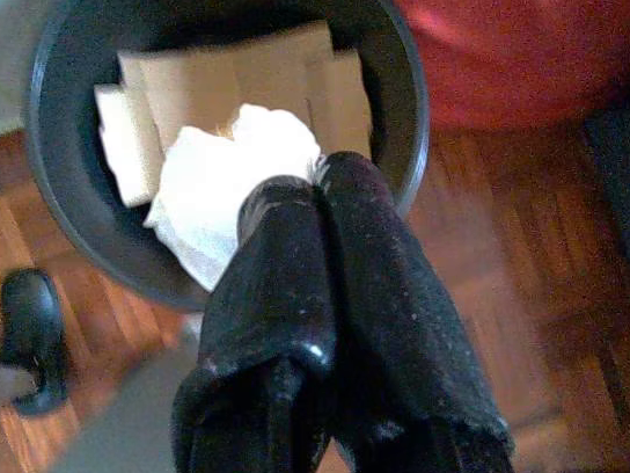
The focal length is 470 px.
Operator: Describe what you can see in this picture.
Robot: Two shiny black gripper fingers reach over a round black bin, with a crumpled white item at their tips. Pieces of brown cardboard lie inside the bin. Around it are a reddish-brown wooden floor, something red at the upper right and a dark object at the left edge.
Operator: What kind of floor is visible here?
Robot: It is a reddish-brown wooden floor with a parquet pattern.
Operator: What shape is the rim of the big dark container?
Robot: The rim is round.
Operator: Distance of the spot at (205, 179) from the lens, in meters?
Robot: The camera is 0.107 meters from the spot at (205, 179).
Operator: Let me check the distance from the round black waste bin located at (53, 135) to the spot at (205, 179). Report lengths in meters.
Robot: Around 0.317 meters, point to point.
Operator: Using depth, how far is the spot at (101, 242) from the spot at (140, 183), in meters?
Robot: approx 0.114 meters
